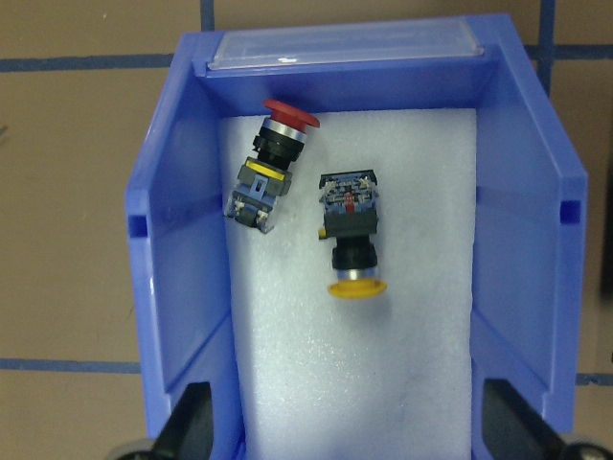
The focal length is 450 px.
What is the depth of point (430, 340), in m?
0.321
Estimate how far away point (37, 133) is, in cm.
34.2
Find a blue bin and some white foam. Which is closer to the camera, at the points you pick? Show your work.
Blue bin: at (466, 61), depth ≈ 25.5 cm
White foam: at (348, 379), depth ≈ 33.0 cm
Depths: 25.5 < 33.0
Closer to the camera: blue bin
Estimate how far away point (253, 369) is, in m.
0.333
